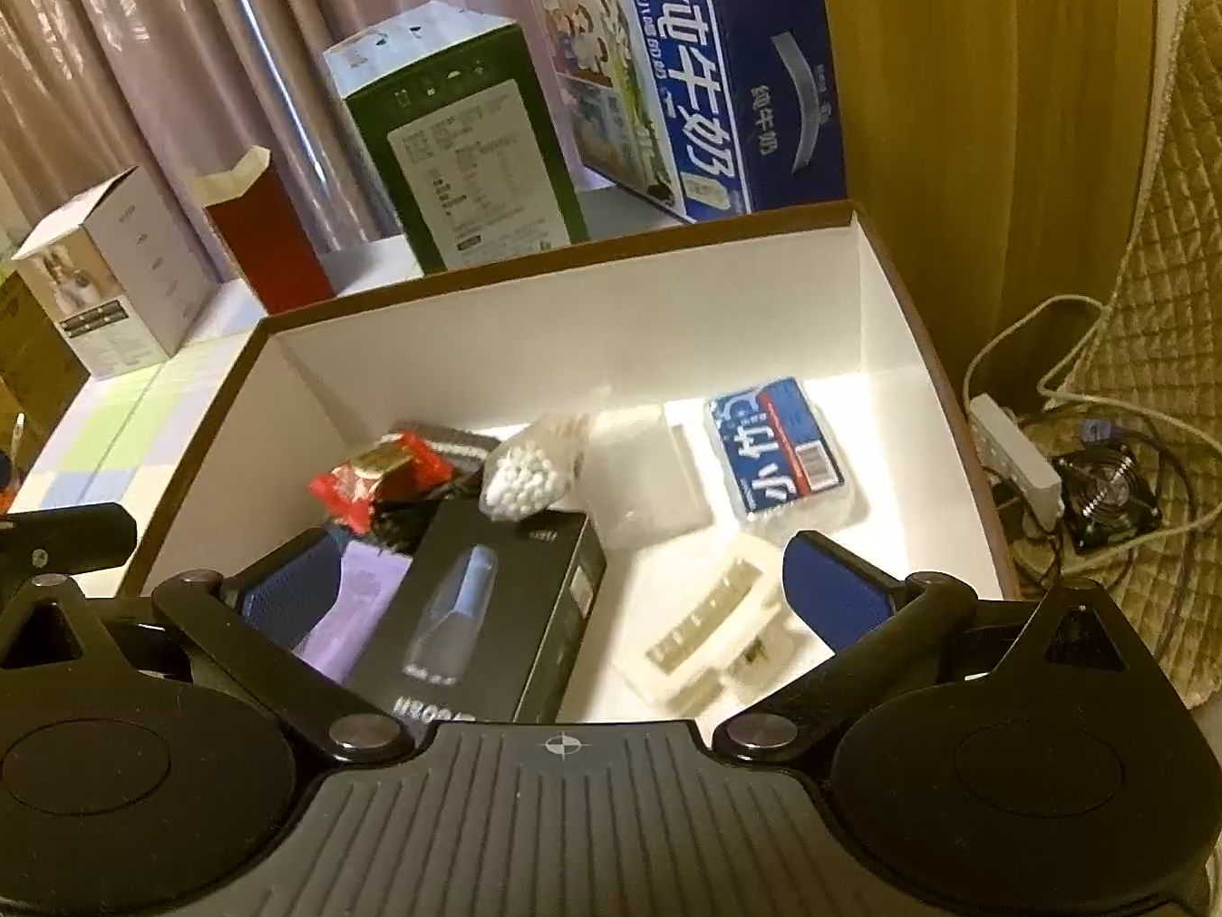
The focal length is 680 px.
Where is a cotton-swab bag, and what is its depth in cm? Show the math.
Location: (533, 467)
Edge pixels: (522, 429), (564, 496)
Apparent size = √((564 - 522)² + (496 - 429)²) = 79 px
Real size ≈ 3.6 cm
Distance = focal length × real size / apparent size = 680 × 3.6 / 79 = 31.0 cm
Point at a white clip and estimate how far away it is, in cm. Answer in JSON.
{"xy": [710, 630], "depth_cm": 26.6}
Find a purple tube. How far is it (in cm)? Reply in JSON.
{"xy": [356, 608], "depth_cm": 31.7}
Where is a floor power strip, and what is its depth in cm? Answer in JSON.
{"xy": [1018, 453], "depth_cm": 54.7}
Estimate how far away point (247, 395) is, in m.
0.361
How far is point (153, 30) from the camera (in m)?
1.218
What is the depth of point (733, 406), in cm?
34.4
